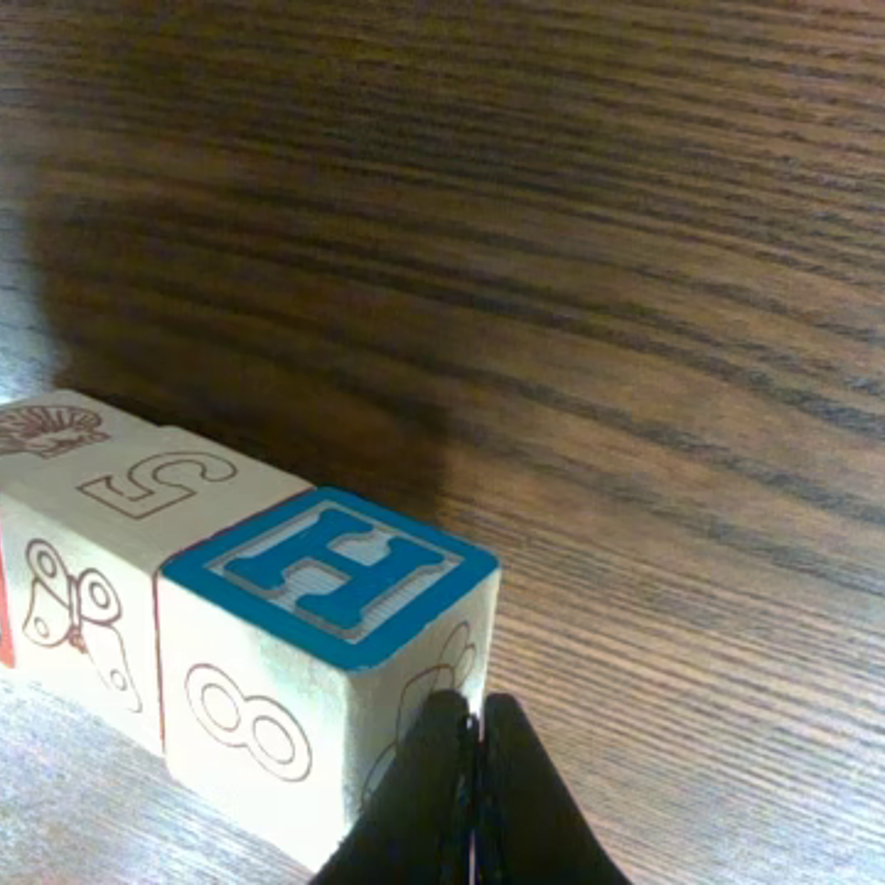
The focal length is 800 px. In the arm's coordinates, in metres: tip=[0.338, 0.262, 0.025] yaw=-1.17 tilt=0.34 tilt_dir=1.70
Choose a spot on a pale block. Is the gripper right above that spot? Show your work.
Pale block: pixel (330, 603)
Where the gripper would land: (535, 600)
Error right in the image ≈ -0.014 m
Error up in the image ≈ 0.018 m
Image right, in the arm's axes = (cos(yaw), sin(yaw)) = (cos(-1.17), sin(-1.17)) = (0.390, -0.921)
Image up, in the arm's axes = (-sin(yaw), cos(yaw)) = (0.921, 0.390)
Move = error right · image right + error up · image up = -0.014 · (0.390, -0.921) + 0.018 · (0.921, 0.390) = (0.011, 0.020) m
Target = tip + move = (0.338, 0.262) + (0.011, 0.020) = (0.349, 0.282) m
Length of the move = √(0.011² + 0.020²) = 0.023 m
Lined up (within 0.02 m)? 0.023 ≥ 0.02, so no
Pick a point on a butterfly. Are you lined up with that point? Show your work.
Butterfly: pixel (72, 615)
Where the gripper would land: (535, 600)
Error right in the image ≈ -0.050 m
Error up in the image ≈ 0.010 m
Image right, in the arm's axes = (cos(yaw), sin(yaw)) = (cos(-1.17), sin(-1.17)) = (0.390, -0.921)
Image up, in the arm's axes = (-sin(yaw), cos(yaw)) = (0.921, 0.390)
Move = error right · image right + error up · image up = -0.050 · (0.390, -0.921) + 0.010 · (0.921, 0.390) = (-0.010, 0.050) m
Target = tip + move = (0.338, 0.262) + (-0.010, 0.050) = (0.328, 0.312) m
Length of the move = √((-0.010)² + 0.050²) = 0.051 m
Lined up (within 0.02 m)? 0.051 ≥ 0.02, so no
